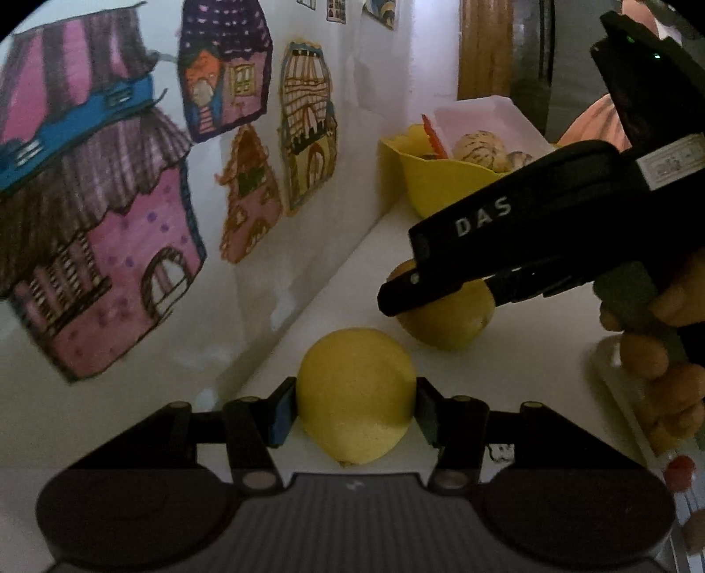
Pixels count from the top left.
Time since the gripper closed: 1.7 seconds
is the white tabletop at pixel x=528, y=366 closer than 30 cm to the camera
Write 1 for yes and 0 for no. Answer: 1
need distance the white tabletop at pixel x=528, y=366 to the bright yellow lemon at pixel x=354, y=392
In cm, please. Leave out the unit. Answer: 14.3
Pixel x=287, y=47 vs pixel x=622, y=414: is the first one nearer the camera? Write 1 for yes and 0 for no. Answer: 1
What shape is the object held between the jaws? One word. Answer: Round
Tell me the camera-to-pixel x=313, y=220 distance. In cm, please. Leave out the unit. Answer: 21.0
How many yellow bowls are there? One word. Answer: One
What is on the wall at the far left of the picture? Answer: It is a colorful drawing of a house.
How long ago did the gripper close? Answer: The gripper closed 1.7 seconds ago.
